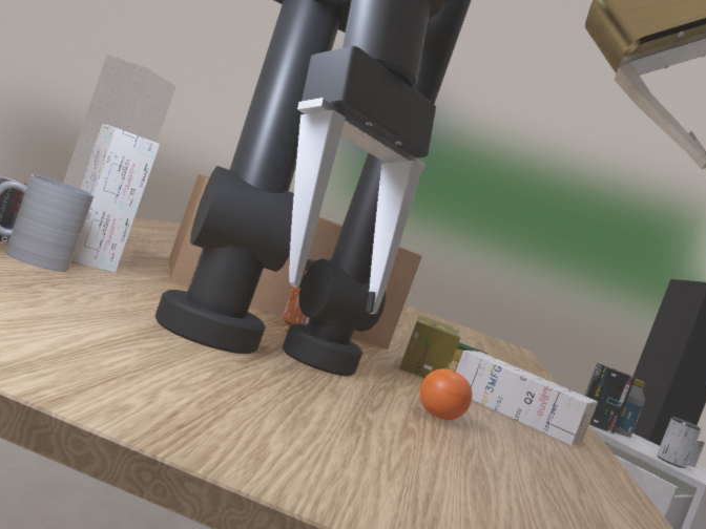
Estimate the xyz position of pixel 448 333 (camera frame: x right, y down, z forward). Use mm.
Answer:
(142, 103, 1143)

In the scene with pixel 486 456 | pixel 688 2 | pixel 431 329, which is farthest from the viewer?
pixel 431 329

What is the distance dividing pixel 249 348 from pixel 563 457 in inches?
16.15

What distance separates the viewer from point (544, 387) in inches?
41.70

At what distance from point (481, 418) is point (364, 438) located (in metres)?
0.336

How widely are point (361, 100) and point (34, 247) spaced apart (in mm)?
594

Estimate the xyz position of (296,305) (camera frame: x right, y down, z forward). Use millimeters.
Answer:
(-86, 64, 1171)

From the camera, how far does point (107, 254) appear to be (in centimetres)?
107.3

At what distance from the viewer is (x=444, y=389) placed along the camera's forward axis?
882 millimetres

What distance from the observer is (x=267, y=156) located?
865mm

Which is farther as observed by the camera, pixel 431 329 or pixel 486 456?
pixel 431 329

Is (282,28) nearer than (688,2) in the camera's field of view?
No

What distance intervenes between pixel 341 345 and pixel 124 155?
406mm

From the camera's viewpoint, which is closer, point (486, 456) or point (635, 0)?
point (635, 0)

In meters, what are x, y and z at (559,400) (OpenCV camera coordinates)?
(0.283, 0.187, 1.047)

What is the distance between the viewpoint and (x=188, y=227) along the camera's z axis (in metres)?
1.192

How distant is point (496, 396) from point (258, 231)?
45.2 centimetres

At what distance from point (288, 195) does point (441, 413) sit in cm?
30.9

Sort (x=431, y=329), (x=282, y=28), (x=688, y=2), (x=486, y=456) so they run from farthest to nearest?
1. (x=431, y=329)
2. (x=282, y=28)
3. (x=486, y=456)
4. (x=688, y=2)

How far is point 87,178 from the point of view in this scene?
1.080 meters

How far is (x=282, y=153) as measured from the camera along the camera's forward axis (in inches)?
34.36

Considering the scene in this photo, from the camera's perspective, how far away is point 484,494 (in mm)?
666

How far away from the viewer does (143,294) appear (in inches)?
39.63
